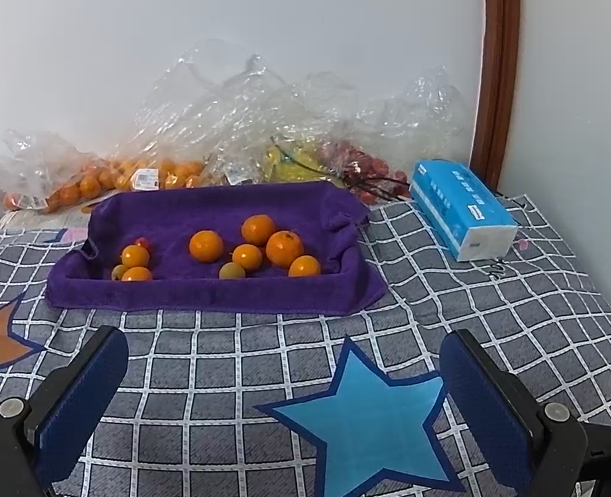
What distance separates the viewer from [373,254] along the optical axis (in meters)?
0.458

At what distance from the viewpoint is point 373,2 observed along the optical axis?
536 mm

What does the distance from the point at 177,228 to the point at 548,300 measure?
48.9cm

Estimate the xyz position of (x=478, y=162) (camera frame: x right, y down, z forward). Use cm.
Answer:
(36.9, -17.6, 71.5)

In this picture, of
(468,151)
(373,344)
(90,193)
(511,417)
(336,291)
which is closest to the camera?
(511,417)

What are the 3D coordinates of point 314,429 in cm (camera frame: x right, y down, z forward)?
(0.9, 14.4, 27.2)

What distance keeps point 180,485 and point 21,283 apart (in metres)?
0.360

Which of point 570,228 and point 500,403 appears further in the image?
point 570,228

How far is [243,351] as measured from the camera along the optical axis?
342 millimetres

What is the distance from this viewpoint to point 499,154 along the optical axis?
673 mm

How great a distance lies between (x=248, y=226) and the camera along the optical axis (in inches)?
17.98

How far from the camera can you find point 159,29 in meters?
0.518

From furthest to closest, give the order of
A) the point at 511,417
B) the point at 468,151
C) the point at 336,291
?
the point at 468,151, the point at 336,291, the point at 511,417

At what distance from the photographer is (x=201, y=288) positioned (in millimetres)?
367

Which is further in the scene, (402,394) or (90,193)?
(90,193)

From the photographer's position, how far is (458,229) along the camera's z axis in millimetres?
420

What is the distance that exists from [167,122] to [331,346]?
1.490ft

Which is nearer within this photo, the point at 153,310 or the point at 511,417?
the point at 511,417

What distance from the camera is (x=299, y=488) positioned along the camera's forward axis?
0.234 meters

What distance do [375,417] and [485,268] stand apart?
0.800ft

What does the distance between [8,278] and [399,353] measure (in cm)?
51.3

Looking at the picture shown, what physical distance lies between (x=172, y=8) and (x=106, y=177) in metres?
0.325

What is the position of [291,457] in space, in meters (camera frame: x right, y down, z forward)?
(-0.008, 0.160, 0.253)
